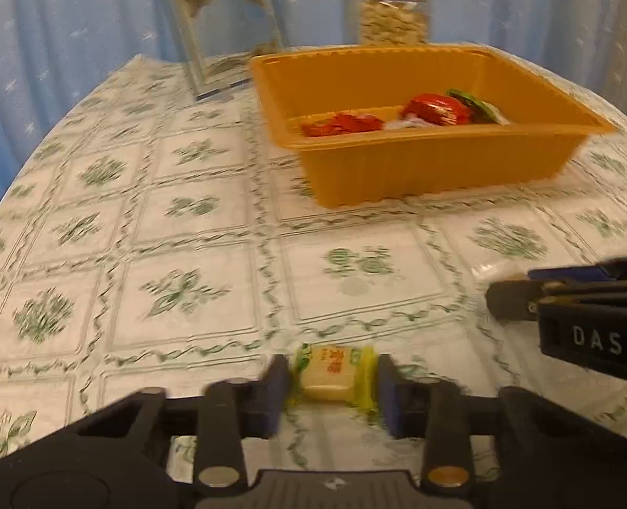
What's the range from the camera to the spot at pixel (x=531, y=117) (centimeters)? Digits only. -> 32
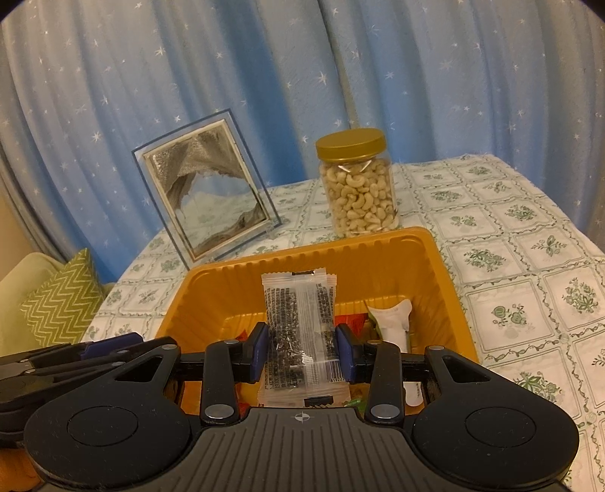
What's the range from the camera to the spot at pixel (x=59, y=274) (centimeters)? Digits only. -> 73
